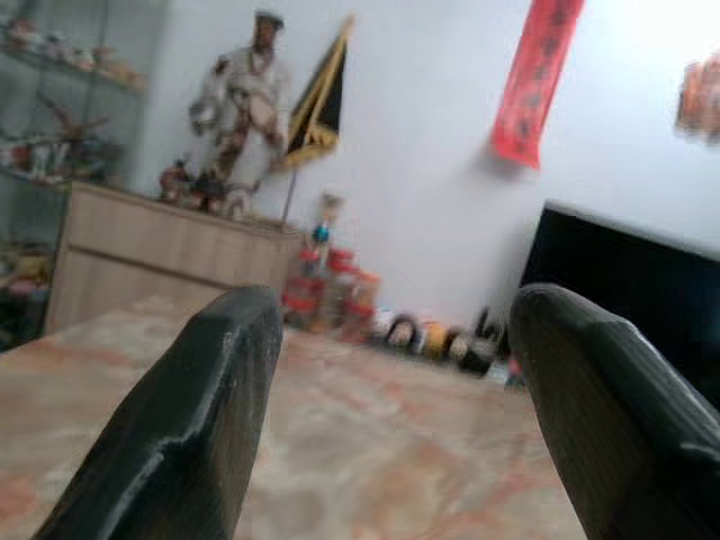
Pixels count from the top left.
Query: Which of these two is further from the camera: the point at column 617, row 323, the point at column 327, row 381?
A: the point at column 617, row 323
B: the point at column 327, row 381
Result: B
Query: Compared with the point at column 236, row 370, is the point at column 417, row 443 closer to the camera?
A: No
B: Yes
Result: A
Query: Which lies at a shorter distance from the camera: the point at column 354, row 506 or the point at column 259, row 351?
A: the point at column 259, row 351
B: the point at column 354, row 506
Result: A
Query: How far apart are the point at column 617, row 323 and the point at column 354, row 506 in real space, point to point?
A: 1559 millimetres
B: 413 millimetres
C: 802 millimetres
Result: B
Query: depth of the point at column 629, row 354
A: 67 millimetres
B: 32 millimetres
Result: A
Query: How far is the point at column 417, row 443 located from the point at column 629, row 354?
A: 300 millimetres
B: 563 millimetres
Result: B
